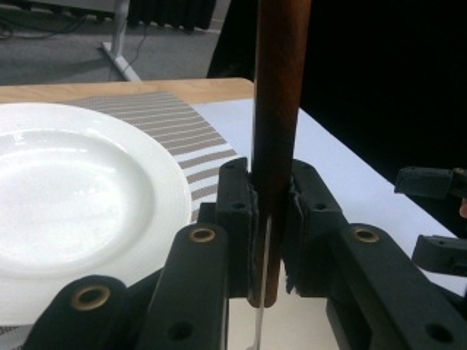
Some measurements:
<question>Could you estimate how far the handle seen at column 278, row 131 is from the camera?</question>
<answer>about 8.2 cm</answer>
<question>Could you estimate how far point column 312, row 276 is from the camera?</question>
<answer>about 8.2 cm</answer>
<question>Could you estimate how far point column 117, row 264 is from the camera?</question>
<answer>about 22.5 cm</answer>
